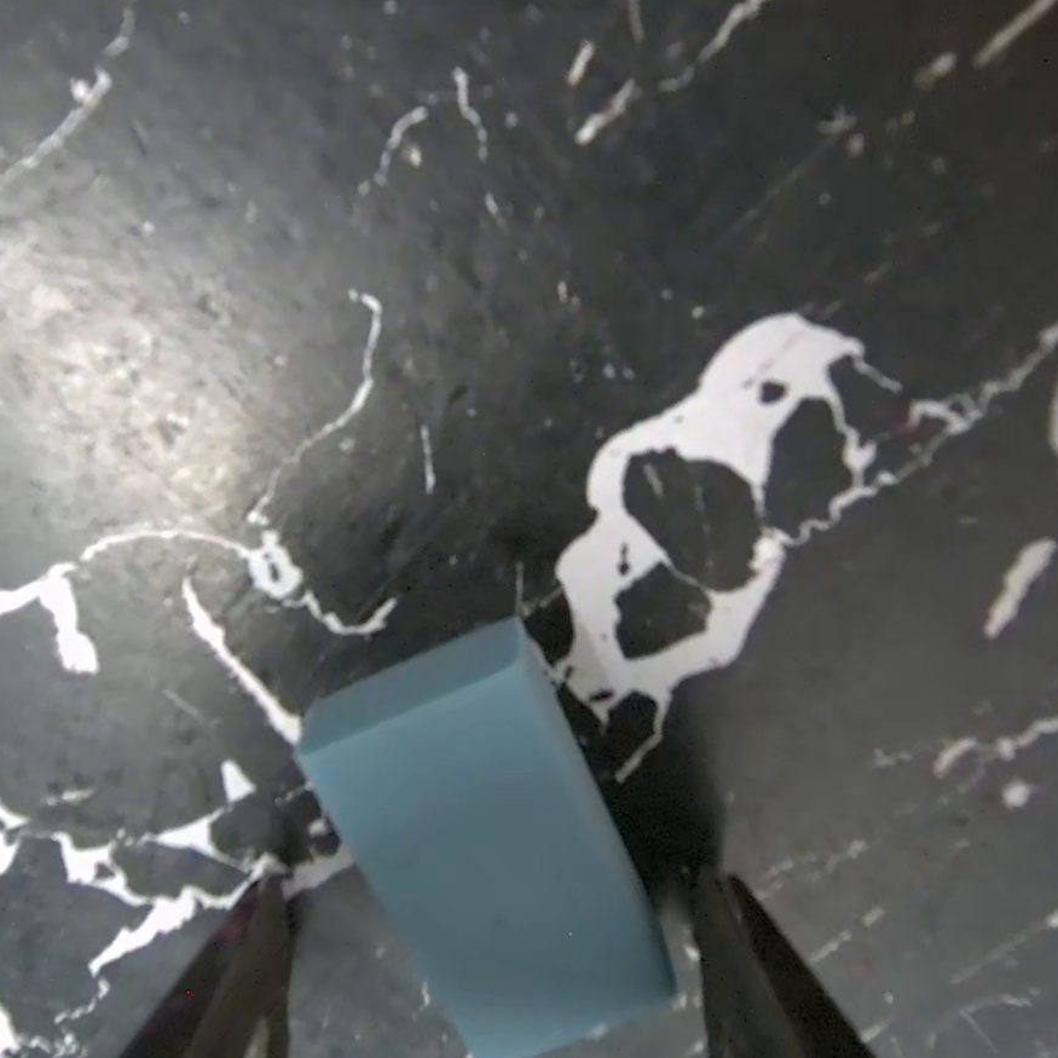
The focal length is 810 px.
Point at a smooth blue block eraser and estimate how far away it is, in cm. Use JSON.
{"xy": [440, 757], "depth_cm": 7.9}
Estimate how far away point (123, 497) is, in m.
0.08
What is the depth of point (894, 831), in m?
0.09
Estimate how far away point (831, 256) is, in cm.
7.5
